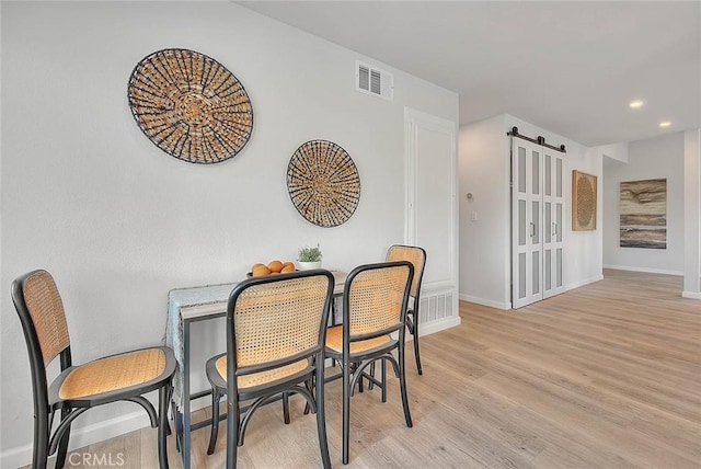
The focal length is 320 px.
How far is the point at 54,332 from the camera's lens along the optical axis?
133 centimetres

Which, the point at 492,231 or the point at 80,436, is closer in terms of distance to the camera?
the point at 80,436

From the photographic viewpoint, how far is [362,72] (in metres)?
2.70

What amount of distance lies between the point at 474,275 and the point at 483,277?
0.14m

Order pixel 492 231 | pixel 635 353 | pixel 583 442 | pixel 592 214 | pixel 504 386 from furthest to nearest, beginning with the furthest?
pixel 592 214, pixel 492 231, pixel 635 353, pixel 504 386, pixel 583 442

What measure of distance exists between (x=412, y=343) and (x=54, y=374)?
2.56m

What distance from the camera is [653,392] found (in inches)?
82.9

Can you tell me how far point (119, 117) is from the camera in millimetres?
1705

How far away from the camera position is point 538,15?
2.15m

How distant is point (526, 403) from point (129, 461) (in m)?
2.23

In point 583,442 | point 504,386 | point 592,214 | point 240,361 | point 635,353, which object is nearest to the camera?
point 240,361

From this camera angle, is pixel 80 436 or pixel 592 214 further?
pixel 592 214

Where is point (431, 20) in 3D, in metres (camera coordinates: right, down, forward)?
(0.56, -1.50, 2.21)

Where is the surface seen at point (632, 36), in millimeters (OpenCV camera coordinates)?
(2149, -1506, 2406)

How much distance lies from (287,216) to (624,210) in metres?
8.21

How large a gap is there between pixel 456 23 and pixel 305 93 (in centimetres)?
118

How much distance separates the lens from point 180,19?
188 cm

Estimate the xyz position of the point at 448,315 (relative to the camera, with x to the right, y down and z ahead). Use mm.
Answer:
(1071, 880, 3451)

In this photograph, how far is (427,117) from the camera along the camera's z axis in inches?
125

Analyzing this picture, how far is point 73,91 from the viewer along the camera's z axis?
5.25ft

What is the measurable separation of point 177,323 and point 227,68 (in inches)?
62.0

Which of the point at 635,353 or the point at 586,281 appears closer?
the point at 635,353

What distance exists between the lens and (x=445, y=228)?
3371mm
